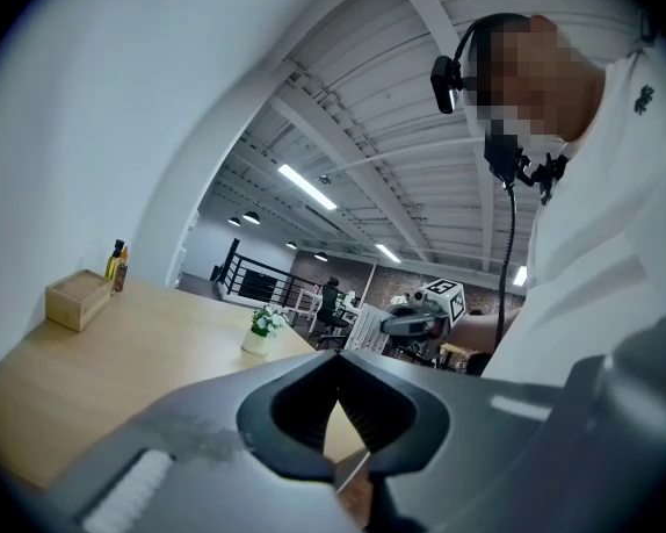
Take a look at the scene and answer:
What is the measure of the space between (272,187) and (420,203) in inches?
139.92

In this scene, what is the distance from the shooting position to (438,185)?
89.21 inches

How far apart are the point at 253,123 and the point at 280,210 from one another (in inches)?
96.53

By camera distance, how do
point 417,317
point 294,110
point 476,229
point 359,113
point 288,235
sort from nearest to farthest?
point 417,317
point 294,110
point 359,113
point 476,229
point 288,235

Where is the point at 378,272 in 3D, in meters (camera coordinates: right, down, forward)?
(1.261, 0.165, 4.755)

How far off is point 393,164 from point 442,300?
8.438 feet

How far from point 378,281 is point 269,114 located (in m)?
4.346

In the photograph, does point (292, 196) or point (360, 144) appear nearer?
point (360, 144)

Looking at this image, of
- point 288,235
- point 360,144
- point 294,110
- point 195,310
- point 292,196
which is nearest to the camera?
point 195,310

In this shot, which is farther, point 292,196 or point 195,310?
point 292,196

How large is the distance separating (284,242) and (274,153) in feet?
7.749

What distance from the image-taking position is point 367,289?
4696 mm

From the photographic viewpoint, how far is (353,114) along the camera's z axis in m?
1.653

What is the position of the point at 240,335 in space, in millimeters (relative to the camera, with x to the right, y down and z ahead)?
(-395, 298, 683)

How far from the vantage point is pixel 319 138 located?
175.7 cm

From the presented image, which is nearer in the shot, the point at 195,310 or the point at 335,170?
the point at 195,310

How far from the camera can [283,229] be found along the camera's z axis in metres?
4.673

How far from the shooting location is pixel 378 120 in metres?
1.628

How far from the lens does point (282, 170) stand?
2.255 m

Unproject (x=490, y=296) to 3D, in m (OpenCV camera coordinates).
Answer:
(3.758, 0.758, 3.380)

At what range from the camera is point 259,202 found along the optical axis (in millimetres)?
4399

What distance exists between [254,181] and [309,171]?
2.018 m

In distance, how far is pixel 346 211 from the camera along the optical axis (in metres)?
4.144
